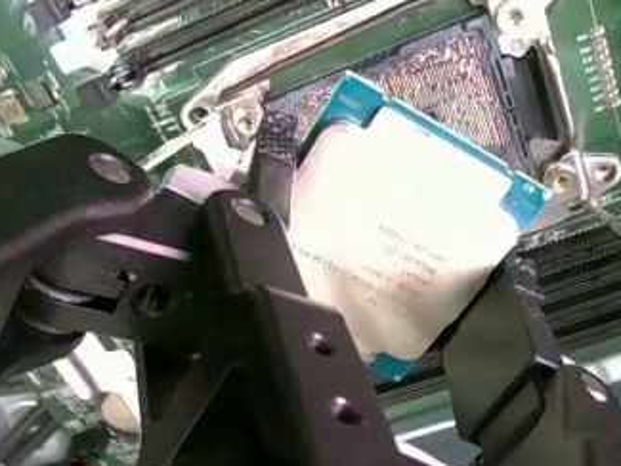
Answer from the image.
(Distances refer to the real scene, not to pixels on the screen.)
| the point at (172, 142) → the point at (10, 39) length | 50 millimeters. |
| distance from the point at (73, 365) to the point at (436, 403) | 118 millimeters. |
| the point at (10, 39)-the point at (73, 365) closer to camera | The point at (10, 39). |
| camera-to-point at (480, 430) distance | 129 millimeters. |
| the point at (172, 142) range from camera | 184 millimeters. |
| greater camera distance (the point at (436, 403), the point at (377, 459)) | The point at (436, 403). |
